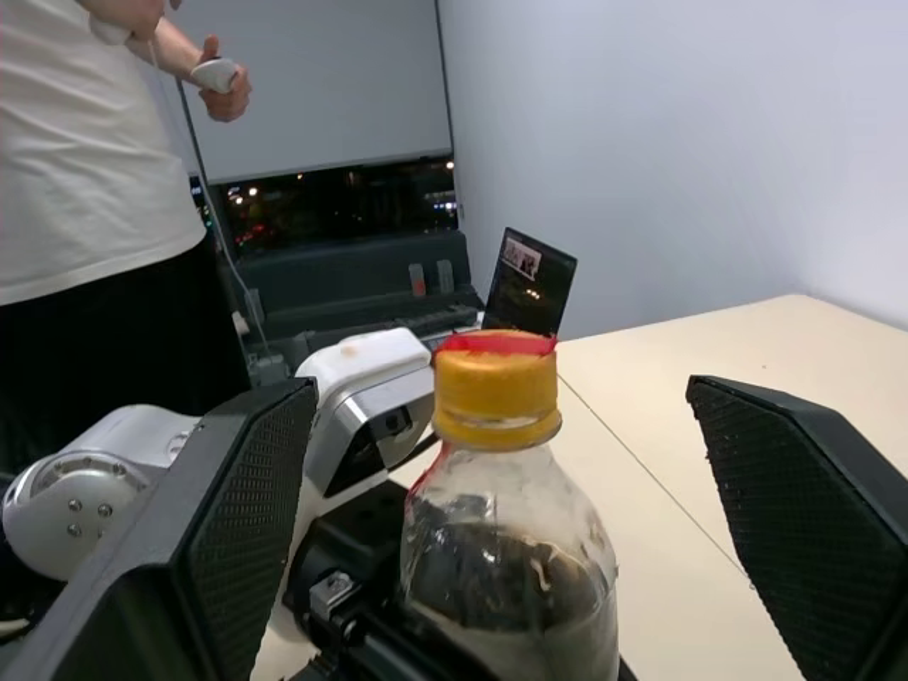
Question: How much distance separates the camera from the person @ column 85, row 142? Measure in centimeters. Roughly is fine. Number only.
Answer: 70

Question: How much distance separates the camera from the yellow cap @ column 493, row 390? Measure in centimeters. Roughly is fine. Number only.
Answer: 11

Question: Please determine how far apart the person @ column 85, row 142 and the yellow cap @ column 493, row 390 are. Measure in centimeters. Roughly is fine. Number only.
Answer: 80

